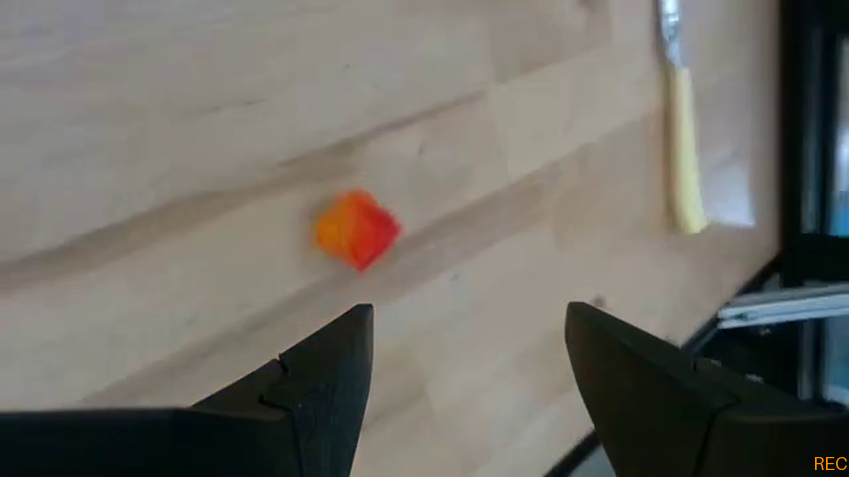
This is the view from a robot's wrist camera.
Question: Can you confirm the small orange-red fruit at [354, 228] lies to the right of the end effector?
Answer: no

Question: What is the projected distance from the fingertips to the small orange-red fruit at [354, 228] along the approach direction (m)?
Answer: about 0.047 m

